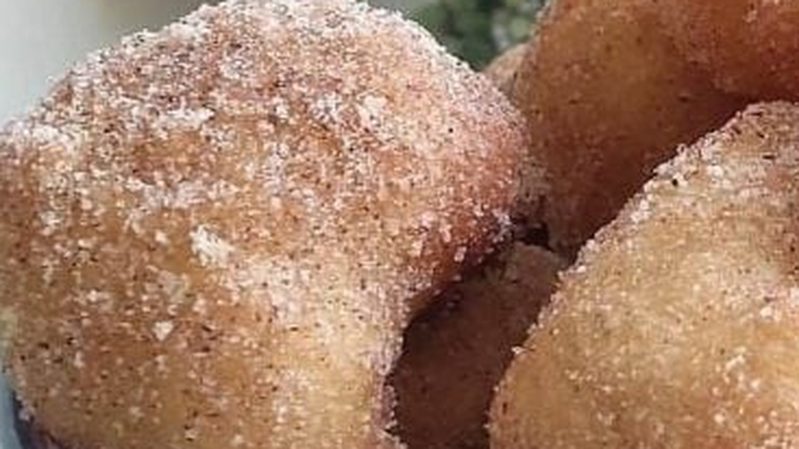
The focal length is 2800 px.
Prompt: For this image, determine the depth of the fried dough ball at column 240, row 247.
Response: about 24.5 centimetres

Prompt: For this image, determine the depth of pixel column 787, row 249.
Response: about 24.3 centimetres

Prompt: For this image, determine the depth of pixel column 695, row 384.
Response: about 23.6 centimetres

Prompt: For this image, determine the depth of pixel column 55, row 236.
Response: about 24.6 centimetres

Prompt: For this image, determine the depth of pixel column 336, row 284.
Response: about 24.8 centimetres

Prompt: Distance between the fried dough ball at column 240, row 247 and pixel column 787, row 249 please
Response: about 4.8 centimetres

